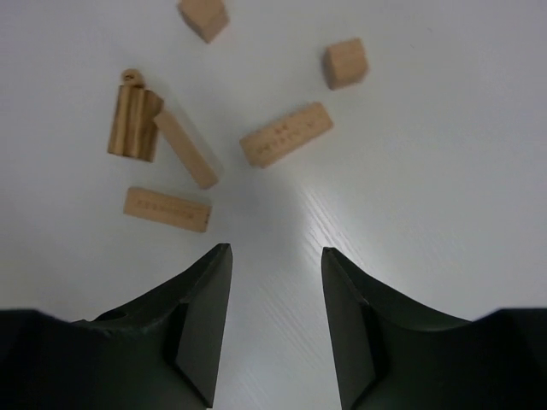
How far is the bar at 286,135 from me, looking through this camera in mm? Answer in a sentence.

The distance from the camera to the bar at 286,135 is 283mm.

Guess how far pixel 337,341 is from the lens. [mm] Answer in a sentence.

The depth of pixel 337,341 is 113mm.

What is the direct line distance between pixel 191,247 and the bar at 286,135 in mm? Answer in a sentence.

Between pixel 191,247 and the bar at 286,135, the distance is 134mm.

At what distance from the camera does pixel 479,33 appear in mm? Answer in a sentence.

Pixel 479,33 sits 308mm from the camera.

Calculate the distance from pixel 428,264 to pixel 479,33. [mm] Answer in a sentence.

Pixel 479,33 lies at a distance from pixel 428,264 of about 219mm.

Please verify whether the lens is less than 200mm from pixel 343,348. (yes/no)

Yes

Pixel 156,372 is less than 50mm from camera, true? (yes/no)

No

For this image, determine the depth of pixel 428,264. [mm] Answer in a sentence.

Looking through the camera, pixel 428,264 is about 311mm away.

